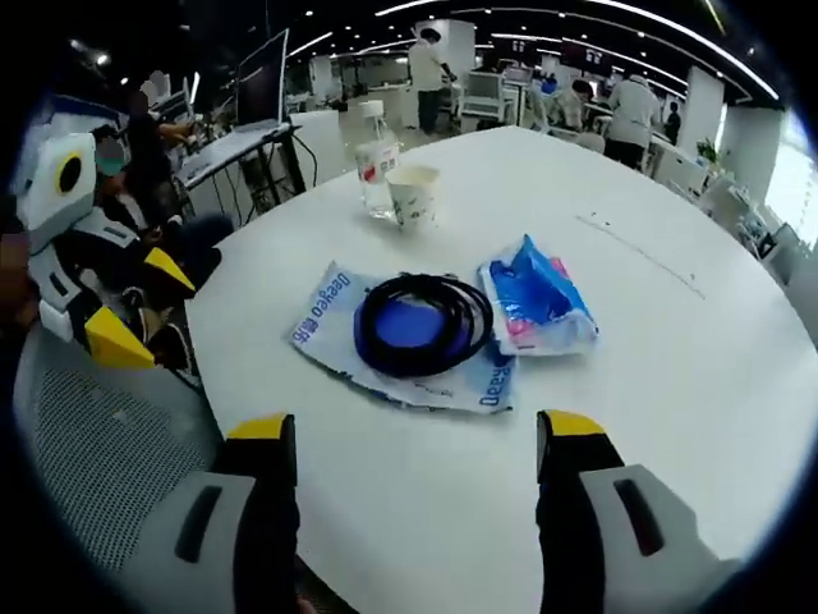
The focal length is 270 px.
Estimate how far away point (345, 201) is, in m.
0.438
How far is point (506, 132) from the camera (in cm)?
74.9
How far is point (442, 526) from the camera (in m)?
0.136
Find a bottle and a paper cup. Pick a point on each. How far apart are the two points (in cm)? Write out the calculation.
Bottle: at (376, 156), depth ≈ 31.0 cm
Paper cup: at (413, 184), depth ≈ 28.9 cm
Offset across the image ≈ 7.1 cm
Depth offset = 31.0 − 28.9 = 2.1 cm
Straight-line distance = √(offset across the image² + depth offset²) = √(7.1² + 2.1²) = 7.4 cm
